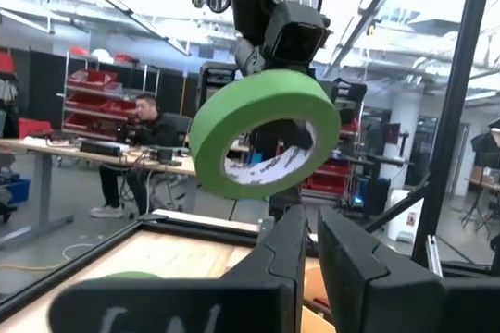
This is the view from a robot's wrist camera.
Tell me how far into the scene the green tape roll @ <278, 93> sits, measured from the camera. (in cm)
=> About 18.7 centimetres.
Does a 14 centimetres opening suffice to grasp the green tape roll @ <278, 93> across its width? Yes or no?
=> yes
